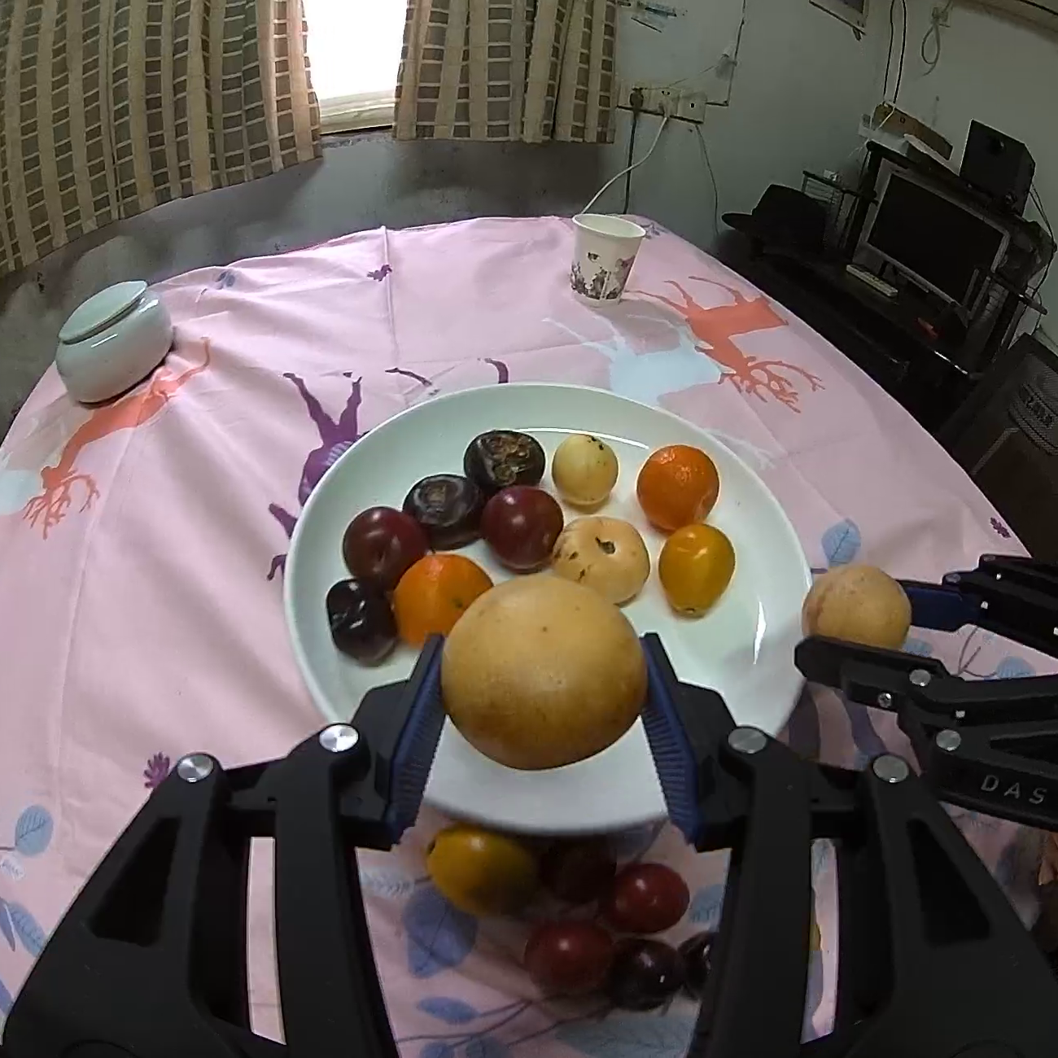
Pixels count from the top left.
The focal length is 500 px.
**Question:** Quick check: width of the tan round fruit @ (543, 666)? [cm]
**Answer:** about 4.4cm

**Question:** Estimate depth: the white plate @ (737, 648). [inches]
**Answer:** about 8.9in

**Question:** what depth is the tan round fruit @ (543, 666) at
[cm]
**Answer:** about 9.5cm

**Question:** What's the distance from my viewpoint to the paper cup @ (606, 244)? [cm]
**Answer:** about 41.0cm

